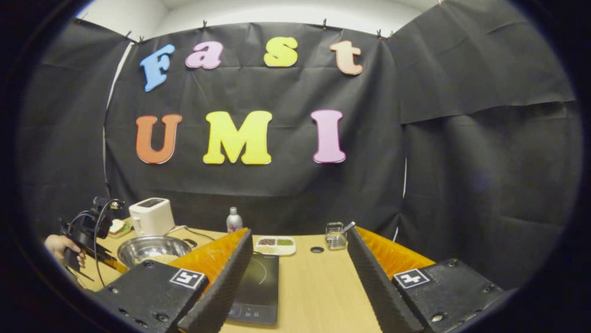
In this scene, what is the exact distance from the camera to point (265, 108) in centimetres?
97.4

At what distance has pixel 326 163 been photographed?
3.177 feet

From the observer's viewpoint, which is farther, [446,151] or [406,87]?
[406,87]

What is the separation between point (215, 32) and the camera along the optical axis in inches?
36.33

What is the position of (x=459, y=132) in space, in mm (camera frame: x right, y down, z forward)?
(678, -148, 557)

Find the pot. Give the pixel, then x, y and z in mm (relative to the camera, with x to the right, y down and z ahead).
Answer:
(151,247), at (-508, 334, 469)

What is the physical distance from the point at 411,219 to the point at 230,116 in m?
1.160

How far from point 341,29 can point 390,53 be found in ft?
1.308

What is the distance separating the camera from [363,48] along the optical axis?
0.982 m

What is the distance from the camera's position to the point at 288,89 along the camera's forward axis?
0.986 meters

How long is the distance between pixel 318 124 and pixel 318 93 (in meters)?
0.210

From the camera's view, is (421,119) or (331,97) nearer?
(421,119)

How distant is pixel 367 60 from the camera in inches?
38.30

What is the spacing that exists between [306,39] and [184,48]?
2.750ft

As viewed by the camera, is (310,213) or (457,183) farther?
(310,213)

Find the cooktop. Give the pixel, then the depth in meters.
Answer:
(258,287), 0.388 meters

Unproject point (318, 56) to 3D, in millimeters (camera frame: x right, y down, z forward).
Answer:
(136, -760, 987)

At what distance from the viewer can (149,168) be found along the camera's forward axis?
862mm

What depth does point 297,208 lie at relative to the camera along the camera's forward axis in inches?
38.05
